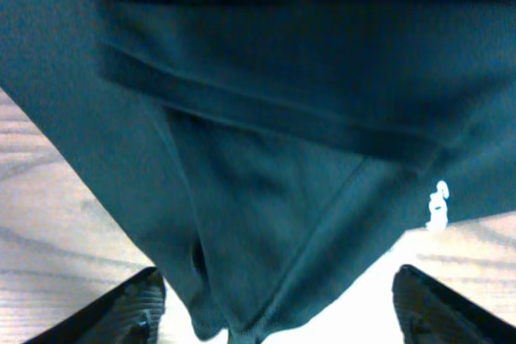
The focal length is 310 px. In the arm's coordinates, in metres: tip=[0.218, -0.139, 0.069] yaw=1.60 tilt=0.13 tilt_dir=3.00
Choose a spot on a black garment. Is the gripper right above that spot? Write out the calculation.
Black garment: at (263, 165)
Where the gripper would land: (275, 191)
Gap right in the image ≈ -0.007 m
Gap up in the image ≈ 0.014 m
Image right, in the arm's axes = (cos(yaw), sin(yaw)) = (cos(1.60), sin(1.60)) = (-0.029, 1.000)
Image up, in the arm's axes = (-sin(yaw), cos(yaw)) = (-1.000, -0.029)
Move = gap right * image right + gap up * image up = -0.007 * (-0.029, 1.000) + 0.014 * (-1.000, -0.029) = (-0.014, -0.007) m
Target = tip + move = (0.218, -0.139) + (-0.014, -0.007) = (0.204, -0.146) m
Length of the move = sqrt((-0.014)^2 + (-0.007)^2) = 0.016 m
Lined up (within 0.02 m)? 0.016 < 0.02, so yes
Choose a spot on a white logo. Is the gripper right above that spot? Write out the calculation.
White logo: at (437, 205)
Where the gripper would land: (275, 191)
Gap right in the image ≈ 0.090 m
Gap up in the image ≈ -0.009 m
Image right, in the arm's axes = (cos(yaw), sin(yaw)) = (cos(1.60), sin(1.60)) = (-0.029, 1.000)
Image up, in the arm's axes = (-sin(yaw), cos(yaw)) = (-1.000, -0.029)
Move = gap right * image right + gap up * image up = 0.090 * (-0.029, 1.000) + (-0.009) * (-1.000, -0.029) = (0.006, 0.090) m
Target = tip + move = (0.218, -0.139) + (0.006, 0.090) = (0.224, -0.049) m
Length of the move = sqrt(0.006^2 + 0.090^2) = 0.090 m
Lined up (within 0.02 m)? 0.090 >= 0.02, so no
